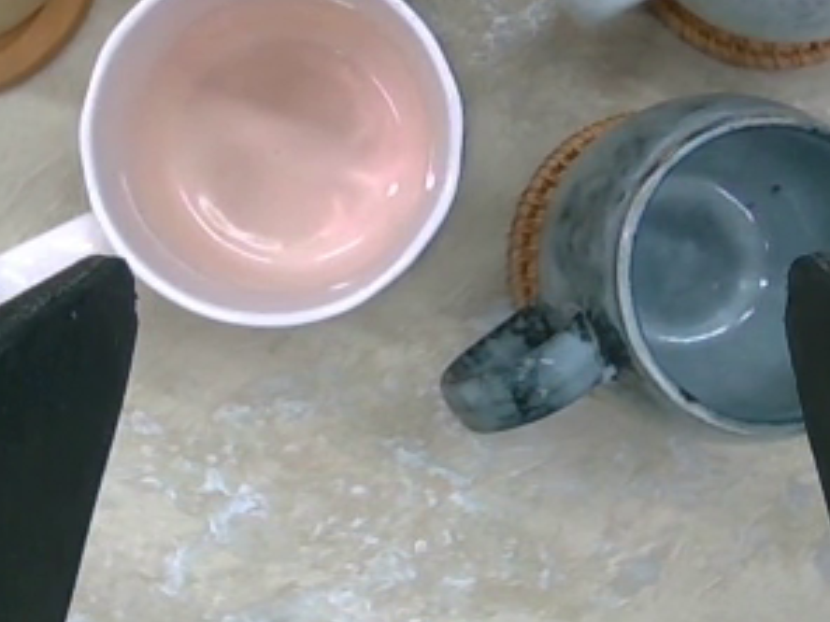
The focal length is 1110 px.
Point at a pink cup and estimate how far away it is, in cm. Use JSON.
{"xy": [276, 135], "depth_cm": 34.0}
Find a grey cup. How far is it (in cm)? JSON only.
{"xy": [758, 264], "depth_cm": 34.9}
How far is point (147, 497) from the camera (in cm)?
34.2
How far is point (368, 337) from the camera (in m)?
0.35
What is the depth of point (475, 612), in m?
0.35
